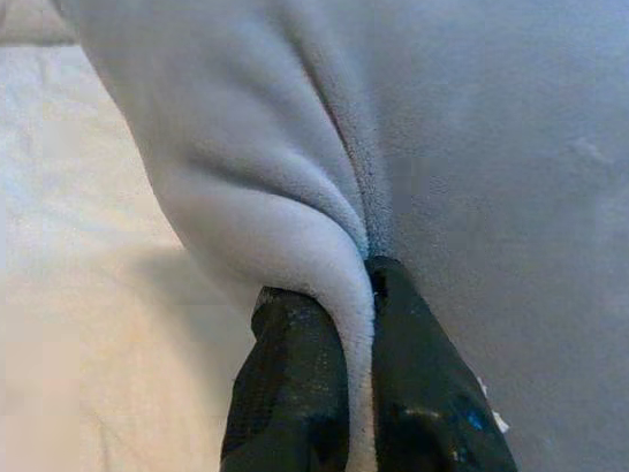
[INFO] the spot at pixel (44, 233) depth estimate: 426 mm
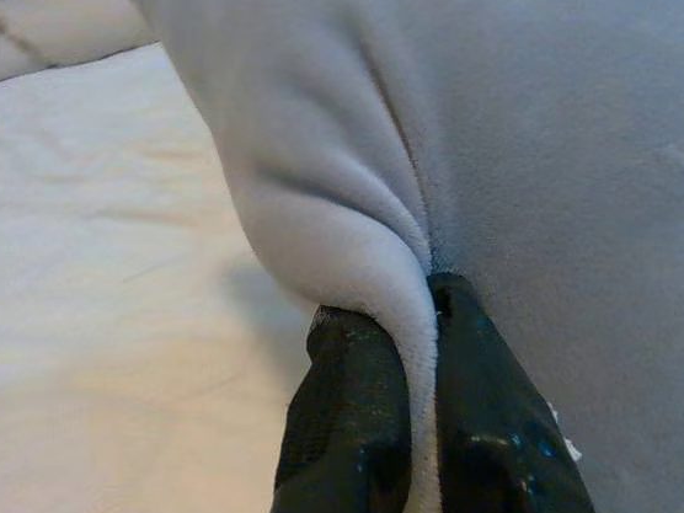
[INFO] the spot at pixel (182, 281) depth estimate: 422 mm
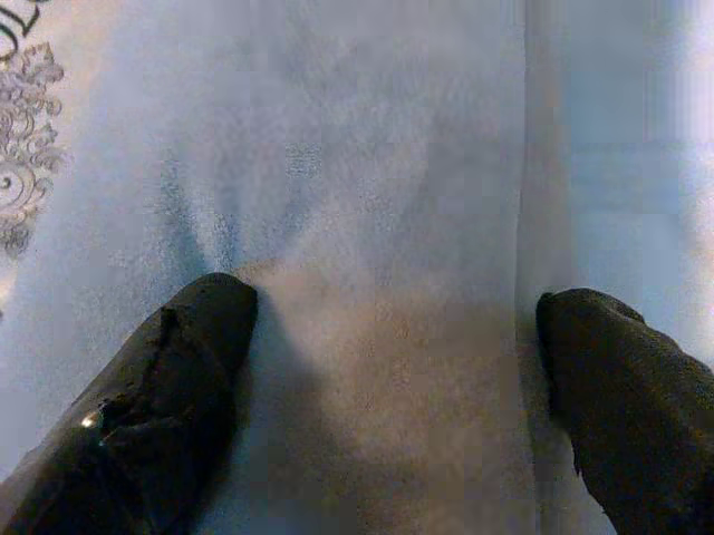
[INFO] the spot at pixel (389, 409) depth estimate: 85 mm
